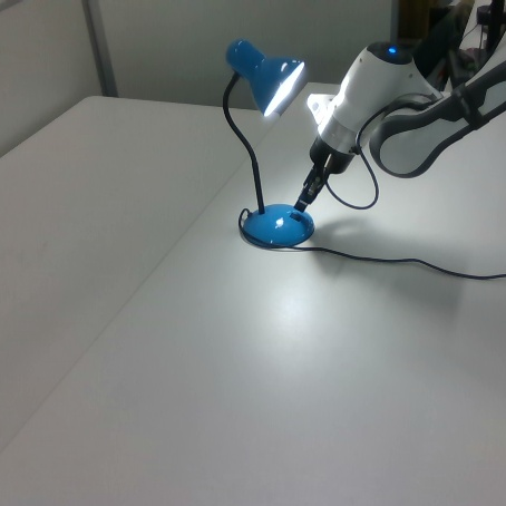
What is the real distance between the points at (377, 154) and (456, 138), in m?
0.118
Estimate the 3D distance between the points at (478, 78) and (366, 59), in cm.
18.0
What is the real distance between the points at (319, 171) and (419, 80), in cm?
23.0
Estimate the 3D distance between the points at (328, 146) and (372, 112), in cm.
11.0
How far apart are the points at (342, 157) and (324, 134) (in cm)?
5.3
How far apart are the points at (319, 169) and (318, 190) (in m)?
0.062
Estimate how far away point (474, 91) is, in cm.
94.0
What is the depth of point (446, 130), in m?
0.976
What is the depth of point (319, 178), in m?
1.195
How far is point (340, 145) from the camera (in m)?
1.129
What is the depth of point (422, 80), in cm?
106.2
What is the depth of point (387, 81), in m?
1.037
